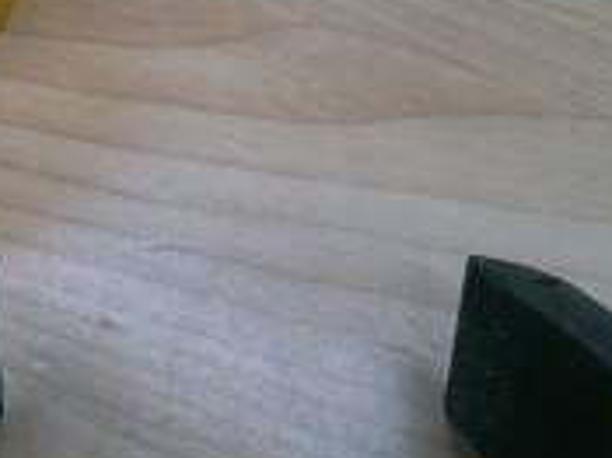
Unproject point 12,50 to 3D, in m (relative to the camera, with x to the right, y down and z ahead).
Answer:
(-0.055, -0.034, 0.138)

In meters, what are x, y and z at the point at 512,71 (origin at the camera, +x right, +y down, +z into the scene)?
(0.036, -0.028, 0.147)

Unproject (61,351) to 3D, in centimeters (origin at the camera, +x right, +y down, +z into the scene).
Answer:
(-3.6, 1.8, 10.7)

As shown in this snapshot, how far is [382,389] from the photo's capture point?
0.111 metres

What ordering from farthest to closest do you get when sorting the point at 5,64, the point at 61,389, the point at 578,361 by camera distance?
the point at 5,64 → the point at 61,389 → the point at 578,361

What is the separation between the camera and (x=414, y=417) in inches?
4.30

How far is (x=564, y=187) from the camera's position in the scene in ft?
0.441

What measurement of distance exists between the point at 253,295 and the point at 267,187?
0.020 meters

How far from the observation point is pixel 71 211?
12.0cm

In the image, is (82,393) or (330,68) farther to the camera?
(330,68)

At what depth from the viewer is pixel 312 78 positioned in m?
0.141

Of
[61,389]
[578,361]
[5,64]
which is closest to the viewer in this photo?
[578,361]

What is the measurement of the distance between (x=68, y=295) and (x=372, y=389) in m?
0.047

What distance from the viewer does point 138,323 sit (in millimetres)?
111

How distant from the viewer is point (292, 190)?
0.128m

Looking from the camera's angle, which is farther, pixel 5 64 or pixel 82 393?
pixel 5 64

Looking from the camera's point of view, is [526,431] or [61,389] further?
[61,389]

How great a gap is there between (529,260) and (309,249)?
0.034 metres

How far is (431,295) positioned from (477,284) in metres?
0.029

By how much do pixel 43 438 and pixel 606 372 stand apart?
70 mm

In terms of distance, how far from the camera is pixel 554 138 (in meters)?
0.140

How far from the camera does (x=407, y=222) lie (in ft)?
0.416
